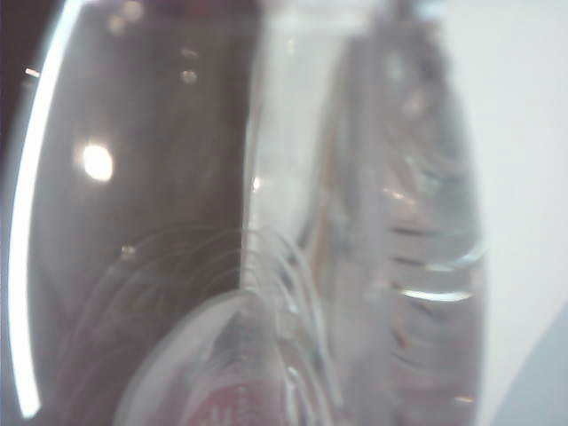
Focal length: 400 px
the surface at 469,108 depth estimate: 211mm
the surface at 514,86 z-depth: 181mm
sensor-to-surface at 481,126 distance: 203mm
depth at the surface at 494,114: 194mm
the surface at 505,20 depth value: 183mm
